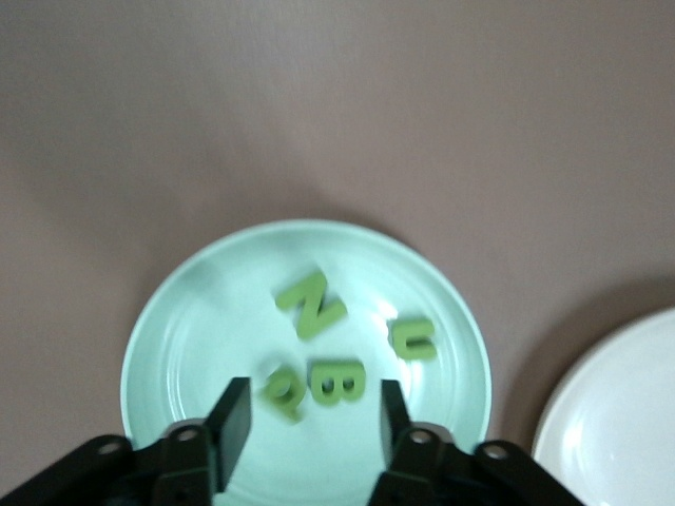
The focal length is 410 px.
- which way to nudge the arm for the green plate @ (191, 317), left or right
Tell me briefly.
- I'm going with left.
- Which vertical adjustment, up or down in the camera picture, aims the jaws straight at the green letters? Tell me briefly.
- Move the hand up.
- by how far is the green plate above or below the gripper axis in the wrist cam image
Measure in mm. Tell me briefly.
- It's 25 mm up.
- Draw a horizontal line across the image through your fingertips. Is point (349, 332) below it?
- No.
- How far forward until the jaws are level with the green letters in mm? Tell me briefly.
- Still 62 mm.
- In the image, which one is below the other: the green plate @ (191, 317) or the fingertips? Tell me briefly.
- The fingertips appear below the green plate @ (191, 317) in the image.
